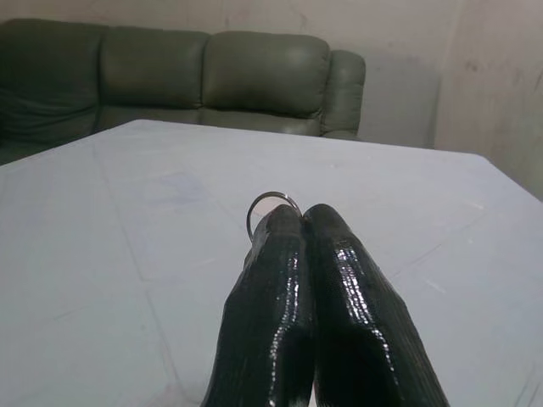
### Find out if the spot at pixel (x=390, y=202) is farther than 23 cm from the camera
Yes

